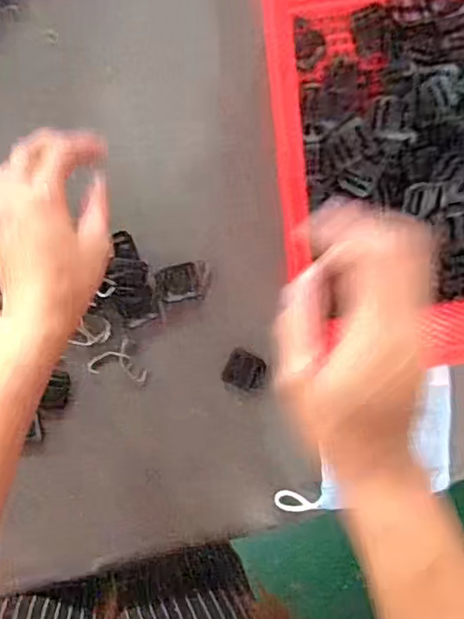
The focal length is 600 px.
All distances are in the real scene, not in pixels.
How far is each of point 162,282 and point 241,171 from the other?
0.110 m

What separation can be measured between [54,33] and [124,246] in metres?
0.174

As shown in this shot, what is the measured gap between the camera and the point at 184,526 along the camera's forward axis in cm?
50.6

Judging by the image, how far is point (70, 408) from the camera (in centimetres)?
49.0

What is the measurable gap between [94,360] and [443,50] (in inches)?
14.38

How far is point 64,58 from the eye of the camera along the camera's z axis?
0.492 m

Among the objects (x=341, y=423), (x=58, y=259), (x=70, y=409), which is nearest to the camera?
(x=341, y=423)

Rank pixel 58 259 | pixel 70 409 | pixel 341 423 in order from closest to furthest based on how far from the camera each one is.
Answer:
pixel 341 423, pixel 58 259, pixel 70 409

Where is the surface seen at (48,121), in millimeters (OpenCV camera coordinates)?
(-149, -149, 489)

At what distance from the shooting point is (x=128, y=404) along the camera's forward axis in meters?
0.503

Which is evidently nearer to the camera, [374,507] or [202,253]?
[374,507]

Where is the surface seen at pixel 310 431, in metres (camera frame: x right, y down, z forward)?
(0.039, 0.063, 0.306)

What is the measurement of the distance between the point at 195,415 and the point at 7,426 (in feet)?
0.786

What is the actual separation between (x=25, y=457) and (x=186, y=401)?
147mm

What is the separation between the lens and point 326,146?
51.2 centimetres

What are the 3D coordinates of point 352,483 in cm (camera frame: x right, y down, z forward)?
(6.0, 8.8, 30.2)

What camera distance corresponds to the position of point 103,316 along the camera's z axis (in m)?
0.493

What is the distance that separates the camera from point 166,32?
498 millimetres

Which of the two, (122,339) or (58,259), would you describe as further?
(122,339)

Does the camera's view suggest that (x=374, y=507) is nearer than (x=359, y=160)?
Yes

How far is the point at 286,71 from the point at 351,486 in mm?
249

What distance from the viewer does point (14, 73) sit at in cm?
48.5

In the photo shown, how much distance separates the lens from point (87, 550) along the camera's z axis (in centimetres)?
48.3
